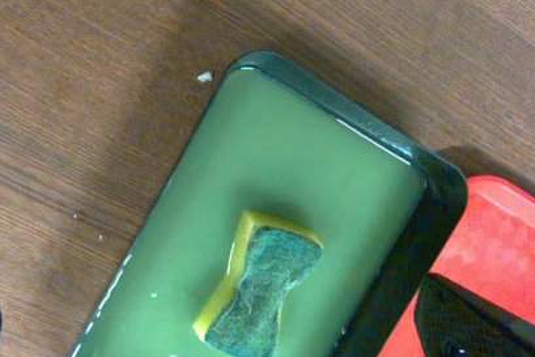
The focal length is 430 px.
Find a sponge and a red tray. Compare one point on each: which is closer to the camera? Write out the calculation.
Sponge: pixel (277, 249), depth ≈ 27.9 cm
Red tray: pixel (525, 258), depth ≈ 34.4 cm
Compare the depths: 27.9 < 34.4
Answer: sponge
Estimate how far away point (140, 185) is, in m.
0.286
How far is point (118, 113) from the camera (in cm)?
27.8
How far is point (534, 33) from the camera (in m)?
0.323
